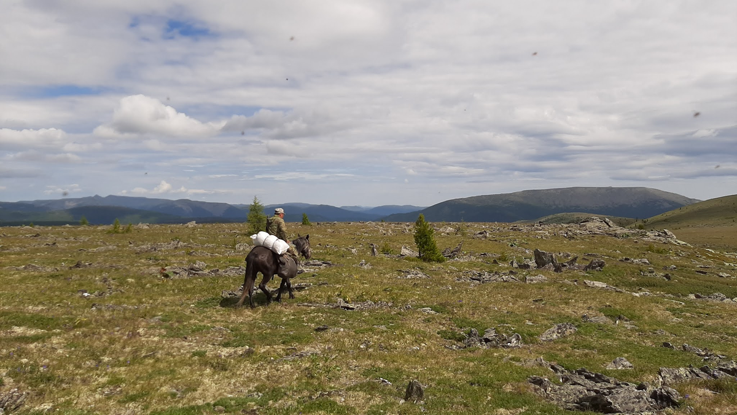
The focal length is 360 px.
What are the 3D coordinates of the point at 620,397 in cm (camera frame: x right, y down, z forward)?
(837, 631, 1207)

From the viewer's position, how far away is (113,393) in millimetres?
11750

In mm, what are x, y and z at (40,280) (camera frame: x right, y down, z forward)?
(-24727, 5505, 27328)

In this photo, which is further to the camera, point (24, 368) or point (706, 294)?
point (706, 294)

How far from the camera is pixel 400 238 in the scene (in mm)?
75188

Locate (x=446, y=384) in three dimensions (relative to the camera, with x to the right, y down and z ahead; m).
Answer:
(2.97, 6.76, 13.87)

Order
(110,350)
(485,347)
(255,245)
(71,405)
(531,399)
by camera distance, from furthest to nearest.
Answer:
(255,245)
(485,347)
(110,350)
(531,399)
(71,405)

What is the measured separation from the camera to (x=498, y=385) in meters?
13.8

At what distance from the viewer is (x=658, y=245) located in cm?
7081

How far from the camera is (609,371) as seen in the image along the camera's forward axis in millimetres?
15586

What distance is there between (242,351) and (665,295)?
38196 millimetres

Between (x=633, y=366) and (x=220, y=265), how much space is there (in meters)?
35.3

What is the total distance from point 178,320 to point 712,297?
4452 cm

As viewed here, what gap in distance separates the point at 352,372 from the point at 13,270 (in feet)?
118

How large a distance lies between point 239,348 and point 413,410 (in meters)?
8.87

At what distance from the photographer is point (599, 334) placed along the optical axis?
20969 millimetres

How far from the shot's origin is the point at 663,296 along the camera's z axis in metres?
33.4

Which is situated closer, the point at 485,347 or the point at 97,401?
the point at 97,401

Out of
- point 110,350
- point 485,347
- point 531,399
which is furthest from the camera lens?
point 485,347

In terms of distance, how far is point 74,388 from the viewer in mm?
11703

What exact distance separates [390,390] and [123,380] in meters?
9.35

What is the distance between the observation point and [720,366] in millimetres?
14945
